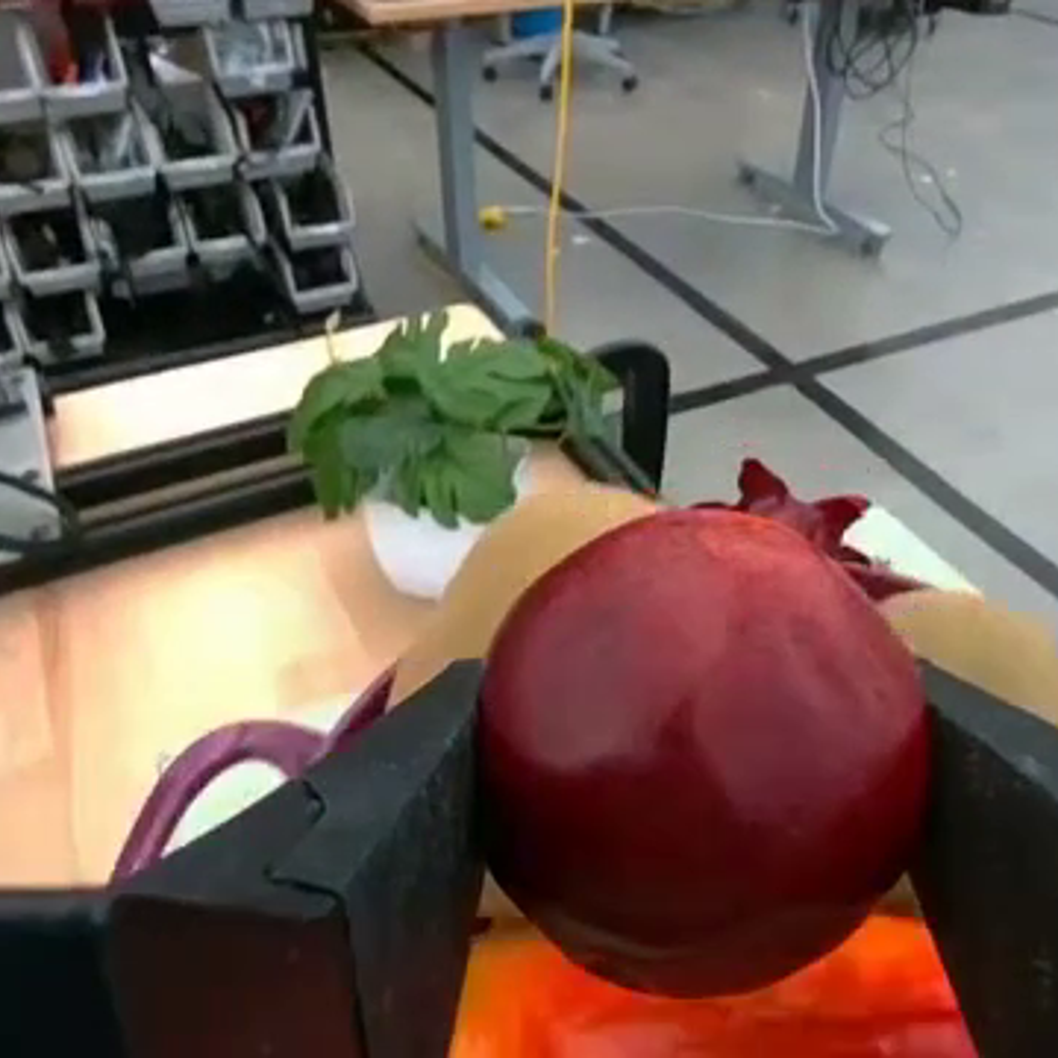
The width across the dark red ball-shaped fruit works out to 4.2 centimetres.
